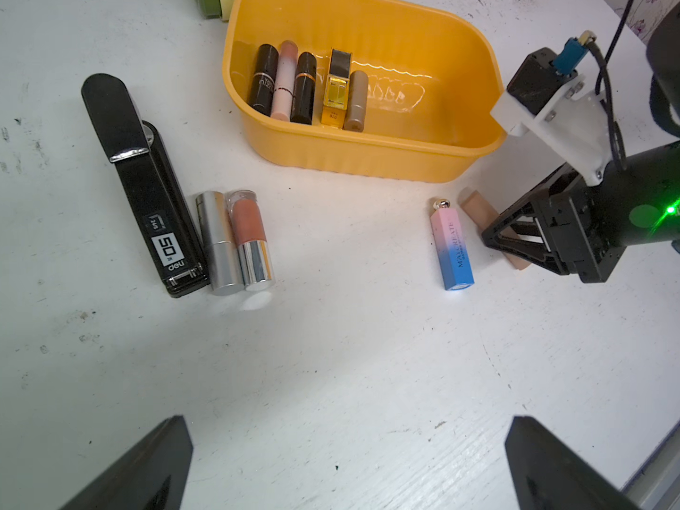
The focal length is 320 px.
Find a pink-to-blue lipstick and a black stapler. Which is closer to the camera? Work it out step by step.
Pink-to-blue lipstick: pixel (451, 241), depth ≈ 28.4 cm
Black stapler: pixel (141, 184), depth ≈ 21.4 cm
Compare the depths: 21.4 < 28.4
Closer: black stapler
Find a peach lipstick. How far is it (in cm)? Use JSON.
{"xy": [476, 208], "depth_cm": 31.2}
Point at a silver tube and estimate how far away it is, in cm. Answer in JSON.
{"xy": [218, 244], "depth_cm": 23.7}
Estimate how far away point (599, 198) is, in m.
0.22
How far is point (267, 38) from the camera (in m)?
0.31
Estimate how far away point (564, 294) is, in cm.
31.3
